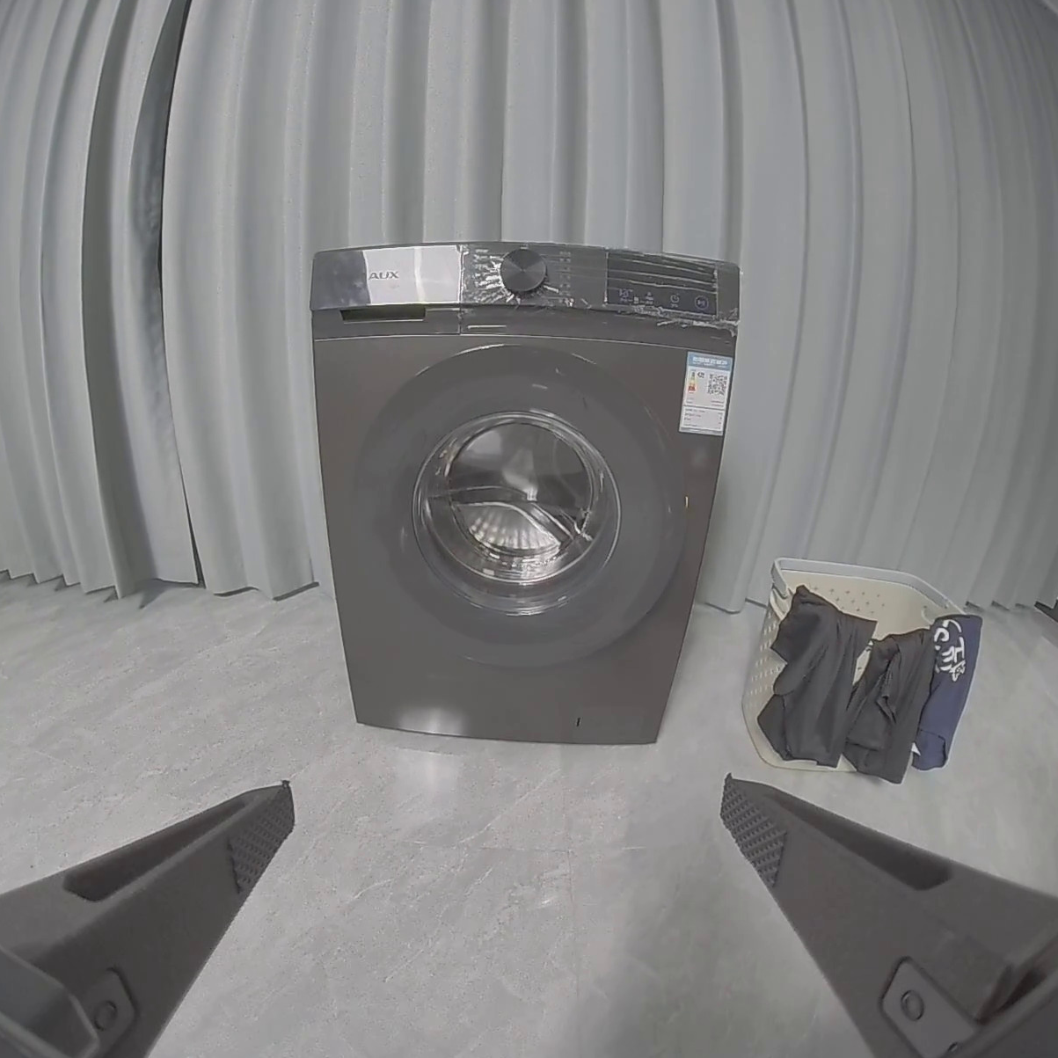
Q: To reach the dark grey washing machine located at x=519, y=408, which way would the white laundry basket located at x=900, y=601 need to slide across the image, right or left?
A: Left
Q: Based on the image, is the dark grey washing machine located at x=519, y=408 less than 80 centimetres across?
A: Yes
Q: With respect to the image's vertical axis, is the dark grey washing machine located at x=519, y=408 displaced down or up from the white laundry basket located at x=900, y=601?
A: Up
